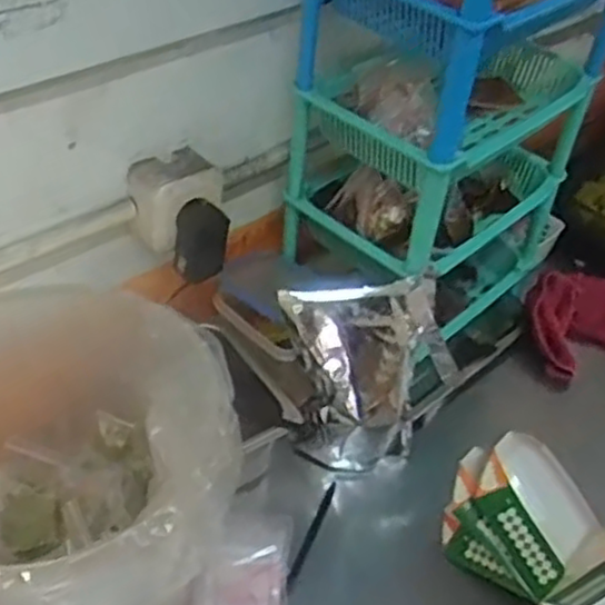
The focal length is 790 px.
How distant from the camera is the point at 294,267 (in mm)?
921

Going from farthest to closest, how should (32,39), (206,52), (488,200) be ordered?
1. (488,200)
2. (206,52)
3. (32,39)

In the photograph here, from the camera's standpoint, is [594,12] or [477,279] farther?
[477,279]

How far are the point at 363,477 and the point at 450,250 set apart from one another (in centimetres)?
26.6

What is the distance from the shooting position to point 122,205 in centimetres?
74.9

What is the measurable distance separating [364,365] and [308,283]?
0.15 meters

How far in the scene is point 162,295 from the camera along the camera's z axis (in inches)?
33.49

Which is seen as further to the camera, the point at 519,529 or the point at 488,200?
the point at 488,200

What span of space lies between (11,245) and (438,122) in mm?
395

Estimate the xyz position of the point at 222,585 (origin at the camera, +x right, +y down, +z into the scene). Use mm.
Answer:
(-72, 254, 739)

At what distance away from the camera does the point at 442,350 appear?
811 mm

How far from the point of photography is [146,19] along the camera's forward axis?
25.60 inches

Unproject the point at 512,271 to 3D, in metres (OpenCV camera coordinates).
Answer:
(0.283, -0.042, 1.066)

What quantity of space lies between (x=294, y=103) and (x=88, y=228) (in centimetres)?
25.2

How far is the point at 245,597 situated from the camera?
0.74 meters

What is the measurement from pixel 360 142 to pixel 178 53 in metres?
0.19

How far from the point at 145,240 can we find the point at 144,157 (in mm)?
80

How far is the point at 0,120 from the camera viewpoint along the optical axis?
614 millimetres

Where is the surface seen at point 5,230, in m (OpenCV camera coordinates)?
(-0.255, -0.062, 0.680)

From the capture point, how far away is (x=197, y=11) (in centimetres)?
68.1

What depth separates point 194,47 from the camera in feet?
2.33

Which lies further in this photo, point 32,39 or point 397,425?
point 397,425

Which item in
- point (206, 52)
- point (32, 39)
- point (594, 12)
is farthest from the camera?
point (594, 12)
